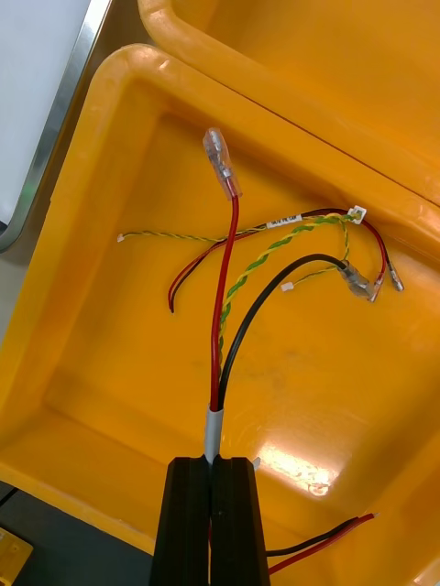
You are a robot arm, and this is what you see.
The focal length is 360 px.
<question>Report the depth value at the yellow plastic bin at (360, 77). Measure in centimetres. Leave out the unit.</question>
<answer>22.1</answer>
